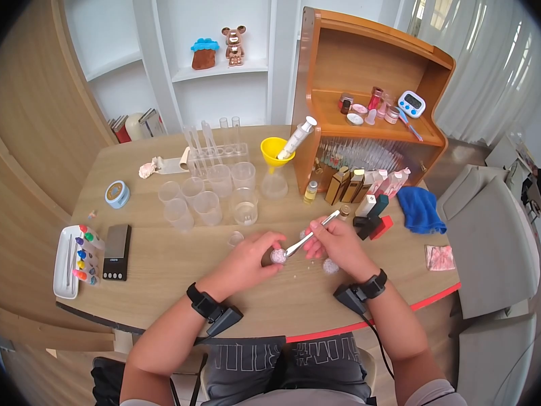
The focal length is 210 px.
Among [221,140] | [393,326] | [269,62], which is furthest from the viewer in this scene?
[269,62]

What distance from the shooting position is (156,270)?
1.244ft

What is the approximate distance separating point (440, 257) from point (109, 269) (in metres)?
0.81

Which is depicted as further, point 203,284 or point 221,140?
point 221,140

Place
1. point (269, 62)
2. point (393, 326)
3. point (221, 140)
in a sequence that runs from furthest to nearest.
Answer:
point (269, 62)
point (221, 140)
point (393, 326)

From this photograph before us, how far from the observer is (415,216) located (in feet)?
1.42

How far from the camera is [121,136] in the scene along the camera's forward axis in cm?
122.2

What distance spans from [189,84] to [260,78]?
500 millimetres

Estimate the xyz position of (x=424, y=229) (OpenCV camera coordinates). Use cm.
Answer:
(38.4, 6.7, 41.3)

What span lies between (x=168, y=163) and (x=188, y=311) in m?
0.42

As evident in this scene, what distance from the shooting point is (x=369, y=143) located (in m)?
0.53

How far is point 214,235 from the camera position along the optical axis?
44.0 centimetres

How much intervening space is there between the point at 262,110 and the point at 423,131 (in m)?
1.18

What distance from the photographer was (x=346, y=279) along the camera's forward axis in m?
0.39

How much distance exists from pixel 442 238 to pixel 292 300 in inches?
17.89

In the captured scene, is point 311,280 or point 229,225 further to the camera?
point 229,225

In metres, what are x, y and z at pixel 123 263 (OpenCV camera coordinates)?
(-0.333, 0.136, 0.369)

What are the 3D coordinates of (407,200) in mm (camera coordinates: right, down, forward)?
(359, -6, 459)

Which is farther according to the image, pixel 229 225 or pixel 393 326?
pixel 229 225

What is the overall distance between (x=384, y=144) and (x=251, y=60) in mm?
1012

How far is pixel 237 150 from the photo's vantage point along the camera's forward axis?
0.45m

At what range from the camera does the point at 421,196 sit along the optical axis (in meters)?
0.46

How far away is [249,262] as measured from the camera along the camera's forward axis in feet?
1.08
